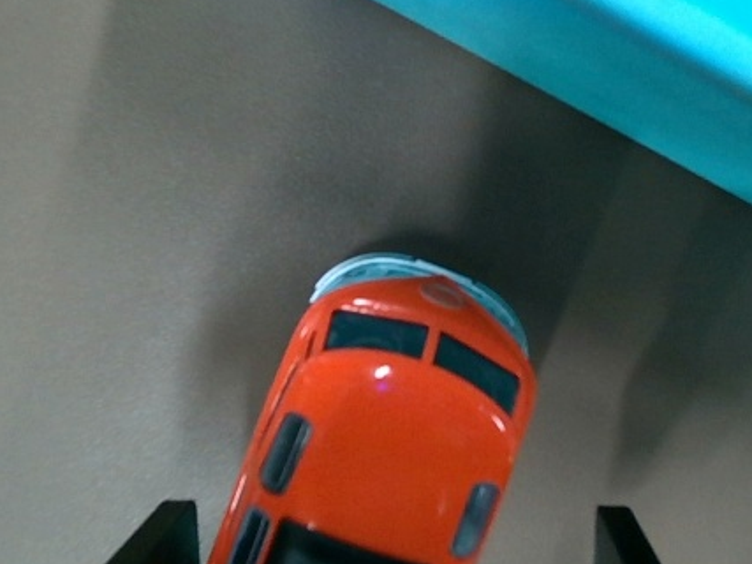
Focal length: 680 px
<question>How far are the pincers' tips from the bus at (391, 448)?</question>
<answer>56 mm</answer>
